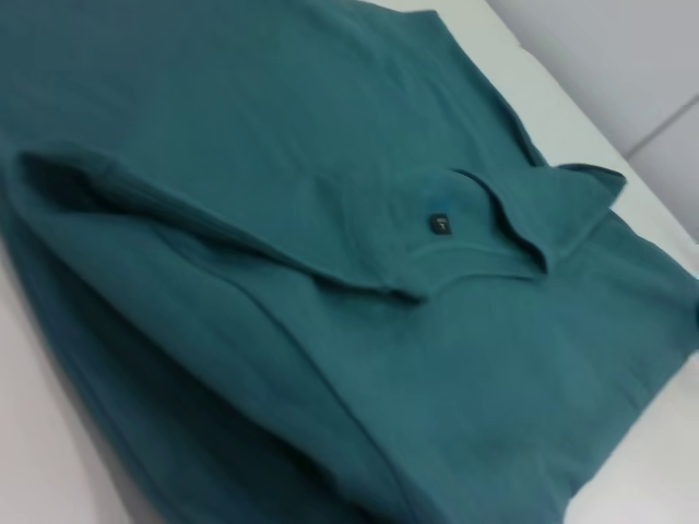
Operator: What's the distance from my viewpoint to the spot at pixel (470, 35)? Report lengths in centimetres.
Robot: 77.4 centimetres.
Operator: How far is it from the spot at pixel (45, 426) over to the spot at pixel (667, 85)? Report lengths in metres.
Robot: 0.858 metres.
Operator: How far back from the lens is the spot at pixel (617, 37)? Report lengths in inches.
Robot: 34.2 inches.
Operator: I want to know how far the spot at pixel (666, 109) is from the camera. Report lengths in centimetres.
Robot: 85.0 centimetres.
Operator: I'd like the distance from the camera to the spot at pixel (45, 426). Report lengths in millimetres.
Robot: 203 millimetres.
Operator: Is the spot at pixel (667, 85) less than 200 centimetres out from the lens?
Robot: Yes.
